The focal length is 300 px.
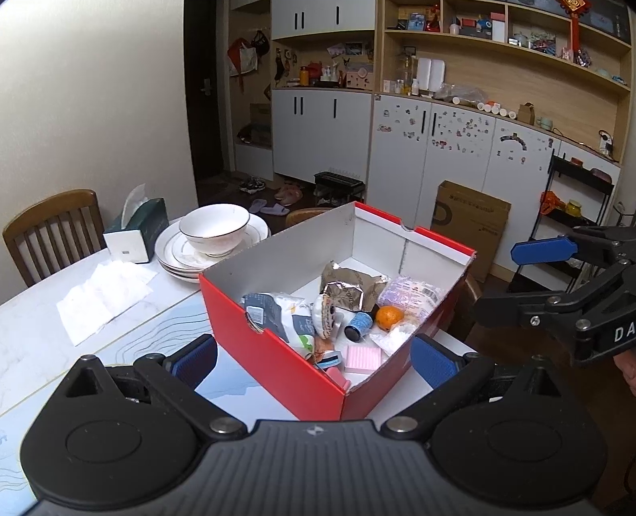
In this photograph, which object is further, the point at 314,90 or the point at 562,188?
the point at 314,90

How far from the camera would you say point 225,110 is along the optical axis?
9.111ft

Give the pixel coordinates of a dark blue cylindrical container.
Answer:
(357, 326)

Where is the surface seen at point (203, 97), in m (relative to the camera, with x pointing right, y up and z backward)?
(-1.164, 1.650, -2.608)

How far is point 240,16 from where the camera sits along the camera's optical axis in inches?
88.79

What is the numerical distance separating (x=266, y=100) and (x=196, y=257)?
8.177 feet

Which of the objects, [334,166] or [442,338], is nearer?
[442,338]

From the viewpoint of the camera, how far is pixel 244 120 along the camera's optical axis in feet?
9.083

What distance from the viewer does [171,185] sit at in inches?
49.28

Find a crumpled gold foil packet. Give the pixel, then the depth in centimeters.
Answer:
(349,288), 40.4 centimeters

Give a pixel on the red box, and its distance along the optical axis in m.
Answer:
[277, 358], 0.250 m

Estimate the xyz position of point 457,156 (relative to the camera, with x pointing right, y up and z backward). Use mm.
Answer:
(848, 621, -1621)

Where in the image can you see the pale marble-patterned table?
(32,318)

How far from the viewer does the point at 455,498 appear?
1.37 inches

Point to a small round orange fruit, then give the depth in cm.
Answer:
[390,318], 37.2 cm

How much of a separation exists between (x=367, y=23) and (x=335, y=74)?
0.671 meters

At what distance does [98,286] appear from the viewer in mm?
437

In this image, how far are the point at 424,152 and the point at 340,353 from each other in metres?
1.730

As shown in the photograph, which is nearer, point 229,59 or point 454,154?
point 454,154

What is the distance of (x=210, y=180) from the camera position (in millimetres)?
3008

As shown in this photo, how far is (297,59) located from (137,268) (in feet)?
8.609

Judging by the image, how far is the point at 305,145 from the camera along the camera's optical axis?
93.14 inches
